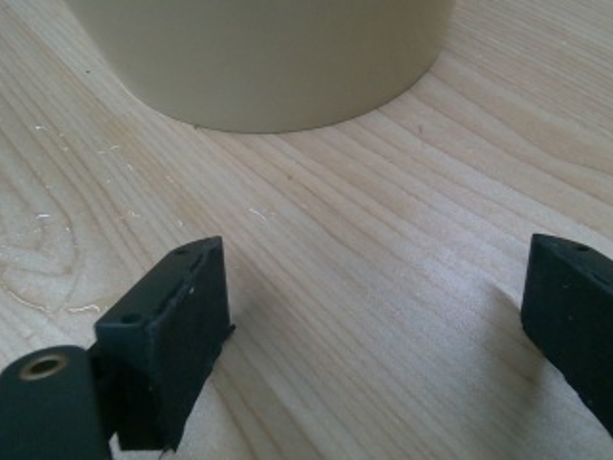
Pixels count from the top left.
- camera-to-point x=374, y=73 distance: 0.12 metres
- sensor-to-point x=408, y=345 distance: 0.10 metres
- proximity winner point x=238, y=334 vs point x=165, y=98: Point x=238, y=334
- depth reading for point x=424, y=27: 0.12 metres
- lens-to-point x=589, y=62 distance: 0.14 metres
- depth of point x=556, y=81: 0.14 metres
- true distance point x=165, y=98 to point x=589, y=62: 0.15 metres
